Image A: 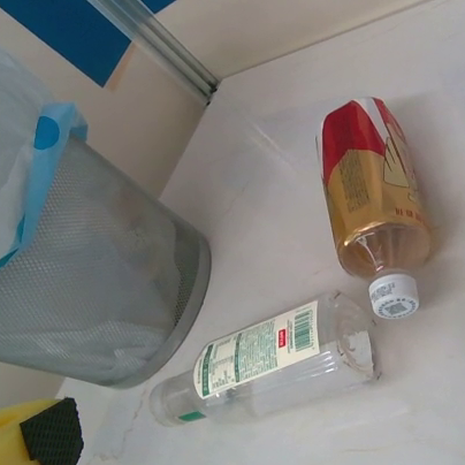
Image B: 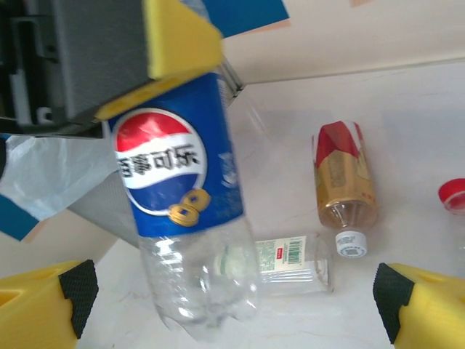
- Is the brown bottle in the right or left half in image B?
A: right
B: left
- A
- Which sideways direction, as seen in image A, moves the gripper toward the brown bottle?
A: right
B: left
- A
